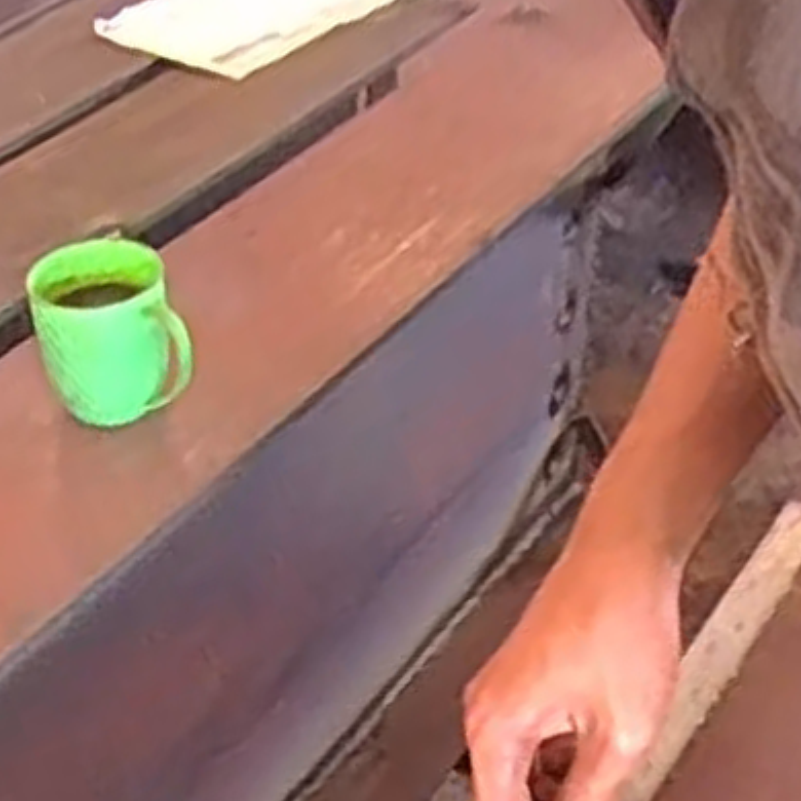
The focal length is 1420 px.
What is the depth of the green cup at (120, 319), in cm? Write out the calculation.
Edges: (76, 242), (141, 421)
True span ≈ 10.8 cm
Apparent span = √((141 - 76)² + (421 - 242)²) = 190 px
Distance = focal length × true span / apparent span = 1420 × 10.8 / 190 = 80.7 cm
